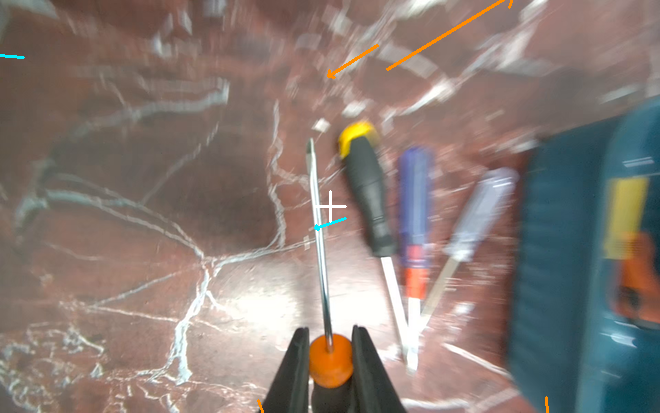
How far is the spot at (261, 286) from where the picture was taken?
I'd say 16.4 centimetres.
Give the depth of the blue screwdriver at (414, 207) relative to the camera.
The depth is 16.6 centimetres.
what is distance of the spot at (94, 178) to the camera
That's 14.0 centimetres.
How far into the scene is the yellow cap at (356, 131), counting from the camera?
Approximately 14.7 centimetres.
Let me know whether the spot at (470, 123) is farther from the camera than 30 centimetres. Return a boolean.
false
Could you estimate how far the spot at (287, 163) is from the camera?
It's about 16.1 centimetres away.
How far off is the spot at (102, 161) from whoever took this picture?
14.1 centimetres, roughly.
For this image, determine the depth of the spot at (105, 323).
The depth is 14.7 centimetres.
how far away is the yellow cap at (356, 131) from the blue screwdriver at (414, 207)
I get 6.6 centimetres.
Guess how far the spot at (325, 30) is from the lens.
16.0 centimetres or so.
